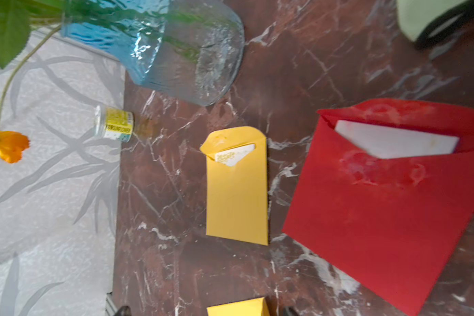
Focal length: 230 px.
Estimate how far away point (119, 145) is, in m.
0.772
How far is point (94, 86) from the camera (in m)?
0.736
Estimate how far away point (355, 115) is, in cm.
17.1
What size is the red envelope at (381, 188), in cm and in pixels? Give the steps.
Real size ≈ 12.3 cm
Edges: (337, 267), (430, 102)
Size in pixels = √((430 - 337)² + (267 - 102)²) = 189 px
